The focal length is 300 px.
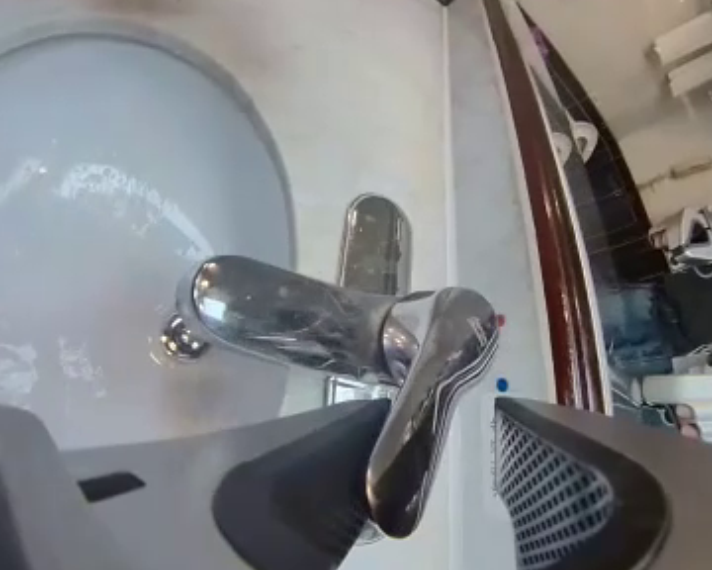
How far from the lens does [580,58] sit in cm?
87.3

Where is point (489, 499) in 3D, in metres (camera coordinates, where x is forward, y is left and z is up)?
(0.200, -0.094, -0.176)

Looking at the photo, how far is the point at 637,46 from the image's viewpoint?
2.223 ft

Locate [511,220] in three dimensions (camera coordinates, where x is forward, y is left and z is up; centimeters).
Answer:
(23.9, -13.7, 5.7)

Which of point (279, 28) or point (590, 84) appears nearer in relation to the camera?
point (279, 28)

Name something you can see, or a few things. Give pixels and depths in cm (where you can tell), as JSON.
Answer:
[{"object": "spout", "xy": [269, 307], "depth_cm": 11.4}, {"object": "basin", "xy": [68, 210]}]

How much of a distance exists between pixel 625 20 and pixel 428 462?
1.646 m

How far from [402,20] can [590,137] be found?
1.274 metres

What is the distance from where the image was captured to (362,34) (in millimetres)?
321

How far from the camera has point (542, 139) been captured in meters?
0.222

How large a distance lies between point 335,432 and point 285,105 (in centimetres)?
26.0

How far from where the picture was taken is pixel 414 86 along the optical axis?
1.147 feet

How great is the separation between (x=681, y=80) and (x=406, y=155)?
1683 millimetres

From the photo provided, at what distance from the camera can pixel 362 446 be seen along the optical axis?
97 mm

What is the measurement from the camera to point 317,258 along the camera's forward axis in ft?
0.756

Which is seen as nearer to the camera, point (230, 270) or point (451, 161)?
point (230, 270)

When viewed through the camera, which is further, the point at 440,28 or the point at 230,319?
the point at 440,28

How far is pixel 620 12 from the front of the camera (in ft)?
1.968
